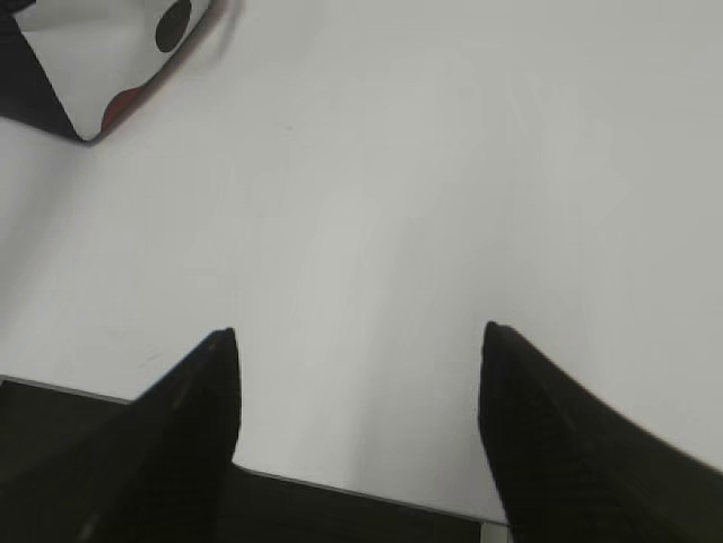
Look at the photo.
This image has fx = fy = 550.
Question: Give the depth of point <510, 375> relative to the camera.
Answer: 4.0in.

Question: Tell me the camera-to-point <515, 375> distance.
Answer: 3.8in.

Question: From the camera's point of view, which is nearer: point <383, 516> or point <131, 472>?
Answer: Point <131, 472>.

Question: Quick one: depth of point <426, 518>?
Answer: 12.5in.

